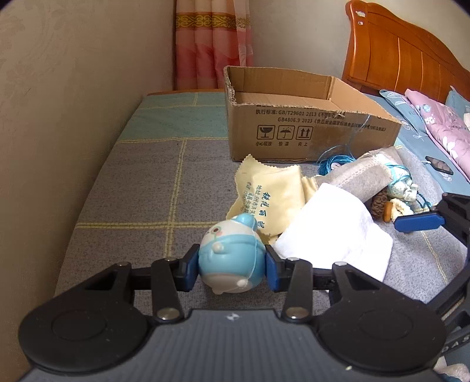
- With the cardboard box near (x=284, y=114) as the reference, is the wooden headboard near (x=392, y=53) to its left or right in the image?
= right
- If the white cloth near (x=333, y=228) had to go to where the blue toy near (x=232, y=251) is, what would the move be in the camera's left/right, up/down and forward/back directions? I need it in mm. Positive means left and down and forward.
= 91, 2, -62
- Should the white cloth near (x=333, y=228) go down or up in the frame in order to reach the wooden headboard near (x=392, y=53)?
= up
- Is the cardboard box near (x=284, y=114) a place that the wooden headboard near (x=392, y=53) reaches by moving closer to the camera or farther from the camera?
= closer
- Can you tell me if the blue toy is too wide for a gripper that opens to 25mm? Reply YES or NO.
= YES
